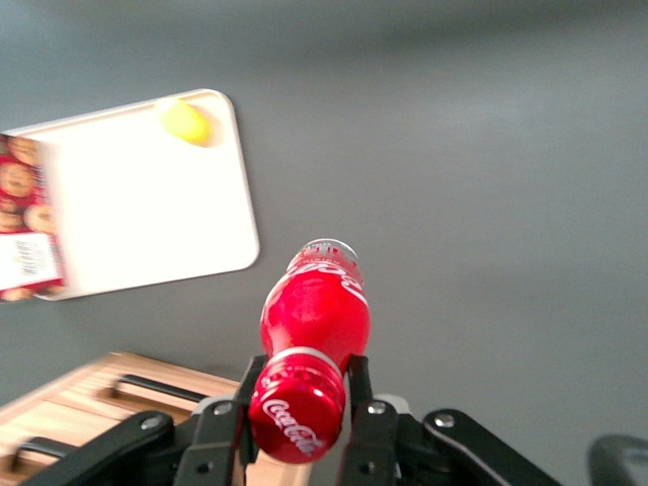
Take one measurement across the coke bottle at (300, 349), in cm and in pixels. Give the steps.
Actual size ≈ 3.2 cm
Edges: (262, 344), (349, 356)
Apparent size = √((349 - 262)² + (356 - 344)²) = 88 px
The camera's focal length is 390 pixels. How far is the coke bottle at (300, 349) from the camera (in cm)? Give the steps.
Distance = focal length × actual size / apparent size = 390 × 3.2 / 88 = 14.2 cm
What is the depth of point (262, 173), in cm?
57.6
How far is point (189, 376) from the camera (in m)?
0.59
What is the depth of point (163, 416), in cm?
10.7
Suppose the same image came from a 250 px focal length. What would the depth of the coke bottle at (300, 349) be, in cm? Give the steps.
Distance = focal length × actual size / apparent size = 250 × 3.2 / 88 = 9.1 cm
